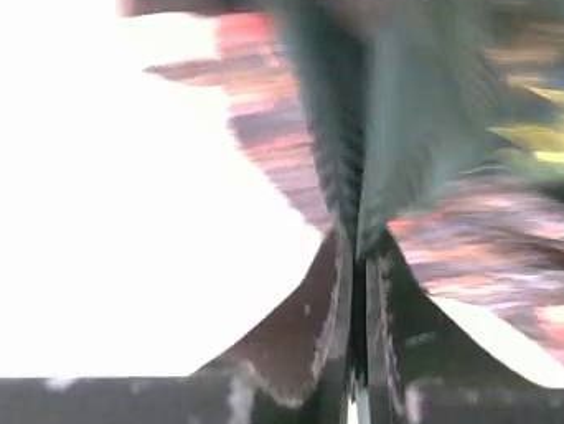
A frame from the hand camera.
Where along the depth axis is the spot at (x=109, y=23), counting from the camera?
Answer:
Looks like 40.6 centimetres.
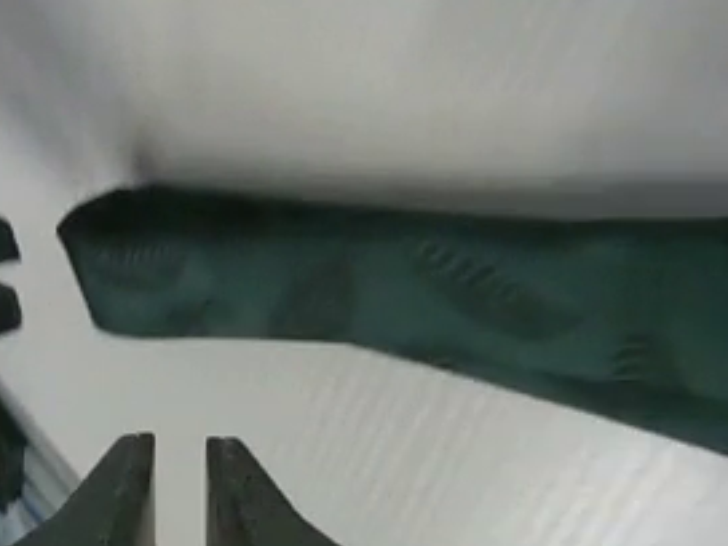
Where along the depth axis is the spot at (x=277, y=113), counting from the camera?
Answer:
Looks like 26.9 centimetres.
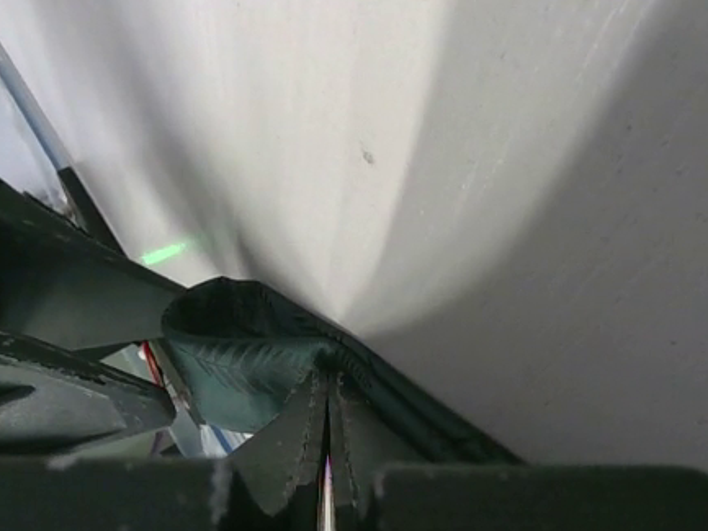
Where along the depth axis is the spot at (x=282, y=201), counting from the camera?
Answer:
Looks like 15.1 centimetres.
